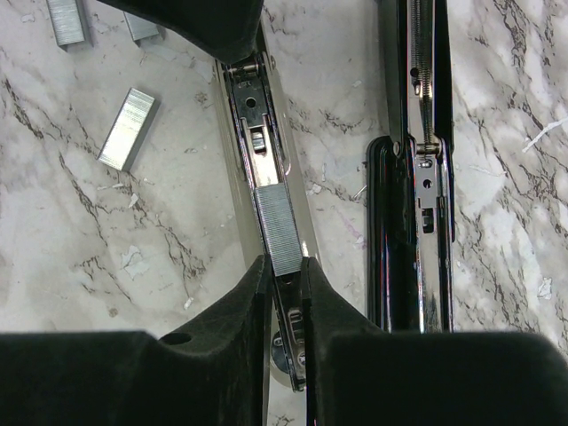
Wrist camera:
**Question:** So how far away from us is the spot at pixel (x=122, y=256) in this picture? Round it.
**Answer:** Maybe 19 centimetres.

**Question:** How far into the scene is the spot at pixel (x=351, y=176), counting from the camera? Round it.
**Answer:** Looks like 19 centimetres.

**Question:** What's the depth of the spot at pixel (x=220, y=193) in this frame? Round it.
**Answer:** Somewhere near 19 centimetres.

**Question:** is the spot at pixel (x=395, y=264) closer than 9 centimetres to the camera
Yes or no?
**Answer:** no

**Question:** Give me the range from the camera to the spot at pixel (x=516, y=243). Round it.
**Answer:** 19 centimetres or so.

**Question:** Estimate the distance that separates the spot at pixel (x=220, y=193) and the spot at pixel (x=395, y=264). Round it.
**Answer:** 9 centimetres

